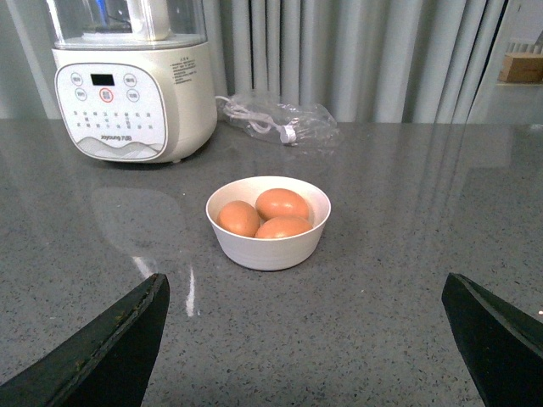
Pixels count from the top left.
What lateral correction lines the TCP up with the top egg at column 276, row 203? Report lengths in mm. Left: 5 millimeters
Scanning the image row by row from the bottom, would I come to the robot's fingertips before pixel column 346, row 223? Yes
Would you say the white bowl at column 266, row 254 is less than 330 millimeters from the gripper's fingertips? Yes
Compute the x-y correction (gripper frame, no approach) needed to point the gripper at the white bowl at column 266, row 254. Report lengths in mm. Left: 13 millimeters, then down: 112 millimeters
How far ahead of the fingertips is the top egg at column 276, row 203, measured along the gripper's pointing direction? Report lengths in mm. 228 millimeters
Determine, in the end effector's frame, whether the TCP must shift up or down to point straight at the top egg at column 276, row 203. Down
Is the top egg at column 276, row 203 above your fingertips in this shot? Yes
